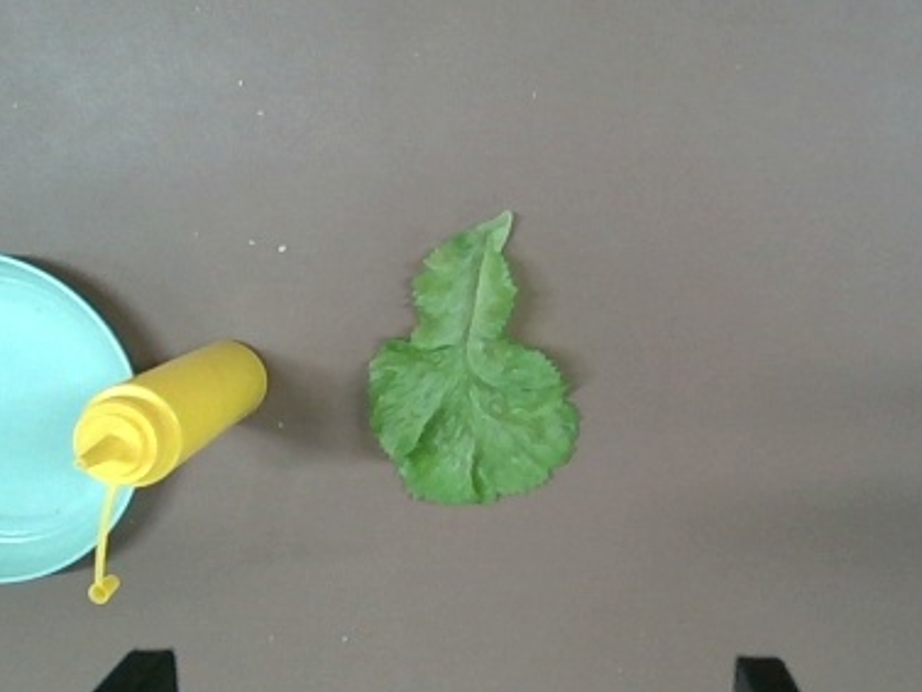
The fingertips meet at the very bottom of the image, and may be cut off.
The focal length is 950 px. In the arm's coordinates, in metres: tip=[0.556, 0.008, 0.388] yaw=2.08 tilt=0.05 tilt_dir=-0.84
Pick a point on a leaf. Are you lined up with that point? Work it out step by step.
Leaf: at (475, 416)
Where the gripper would land: (534, 355)
Gap right in the image ≈ -0.034 m
Gap up in the image ≈ -0.036 m
Image right, in the arm's axes = (cos(yaw), sin(yaw)) = (cos(2.08), sin(2.08)) = (-0.487, 0.873)
Image up, in the arm's axes = (-sin(yaw), cos(yaw)) = (-0.873, -0.487)
Move = gap right × image right + gap up × image up = -0.034 × (-0.487, 0.873) + (-0.036) × (-0.873, -0.487) = (0.048, -0.012) m
Target = tip + move = (0.556, 0.008) + (0.048, -0.012) = (0.604, -0.004) m
Distance to move = √(0.048² + (-0.012)²) = 0.049 m
Lined up (within 0.02 m)? 0.049 ≥ 0.02, so no
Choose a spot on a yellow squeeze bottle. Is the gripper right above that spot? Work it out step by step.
Yellow squeeze bottle: at (143, 426)
Where the gripper would land: (534, 355)
Gap right in the image ≈ -0.164 m
Gap up in the image ≈ -0.009 m
Image right, in the arm's axes = (cos(yaw), sin(yaw)) = (cos(2.08), sin(2.08)) = (-0.487, 0.873)
Image up, in the arm's axes = (-sin(yaw), cos(yaw)) = (-0.873, -0.487)
Move = gap right × image right + gap up × image up = -0.164 × (-0.487, 0.873) + (-0.009) × (-0.873, -0.487) = (0.088, -0.139) m
Target = tip + move = (0.556, 0.008) + (0.088, -0.139) = (0.644, -0.131) m
Distance to move = √(0.088² + (-0.139)²) = 0.165 m
Lined up (within 0.02 m)? 0.165 ≥ 0.02, so no
